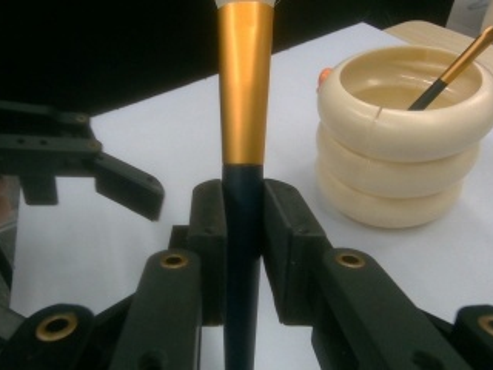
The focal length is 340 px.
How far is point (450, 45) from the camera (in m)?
0.436
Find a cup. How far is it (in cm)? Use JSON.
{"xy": [398, 153], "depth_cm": 19.1}
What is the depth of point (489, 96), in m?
0.181
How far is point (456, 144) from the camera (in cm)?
18.3
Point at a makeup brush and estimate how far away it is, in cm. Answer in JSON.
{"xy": [244, 16], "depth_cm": 8.2}
